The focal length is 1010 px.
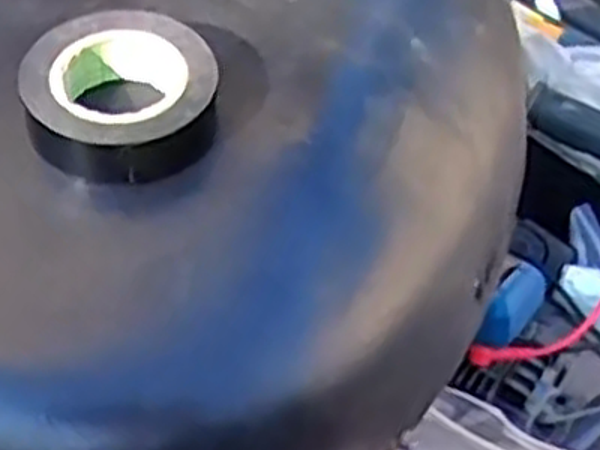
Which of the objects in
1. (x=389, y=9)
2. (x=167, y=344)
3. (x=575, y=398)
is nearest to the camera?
(x=167, y=344)

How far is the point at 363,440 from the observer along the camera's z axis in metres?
0.286

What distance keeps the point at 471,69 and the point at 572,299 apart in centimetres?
34.0

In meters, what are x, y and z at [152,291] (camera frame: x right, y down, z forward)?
(-0.039, 0.018, 0.266)

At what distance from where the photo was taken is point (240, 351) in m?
0.266

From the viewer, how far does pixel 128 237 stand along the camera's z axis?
0.896 ft

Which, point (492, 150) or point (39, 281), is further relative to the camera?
point (492, 150)

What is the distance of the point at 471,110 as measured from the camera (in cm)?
35.0

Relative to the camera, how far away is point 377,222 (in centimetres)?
30.2

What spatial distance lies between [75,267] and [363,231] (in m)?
0.085

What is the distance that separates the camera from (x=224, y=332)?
0.872 ft

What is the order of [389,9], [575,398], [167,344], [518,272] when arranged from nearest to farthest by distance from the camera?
[167,344]
[389,9]
[518,272]
[575,398]

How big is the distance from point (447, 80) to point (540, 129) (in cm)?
35.2

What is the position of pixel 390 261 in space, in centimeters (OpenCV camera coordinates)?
(2.7, 1.1, 30.4)

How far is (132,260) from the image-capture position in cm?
27.0

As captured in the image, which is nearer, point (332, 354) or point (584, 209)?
point (332, 354)

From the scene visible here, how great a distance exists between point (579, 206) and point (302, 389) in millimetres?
448

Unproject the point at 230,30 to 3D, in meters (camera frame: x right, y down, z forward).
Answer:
(-0.022, -0.063, 0.325)

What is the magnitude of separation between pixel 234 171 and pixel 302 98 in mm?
38

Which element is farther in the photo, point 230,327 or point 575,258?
point 575,258

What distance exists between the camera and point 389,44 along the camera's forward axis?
33.1 centimetres

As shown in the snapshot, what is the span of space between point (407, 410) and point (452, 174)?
0.256ft

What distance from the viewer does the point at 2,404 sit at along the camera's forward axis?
24.7 cm
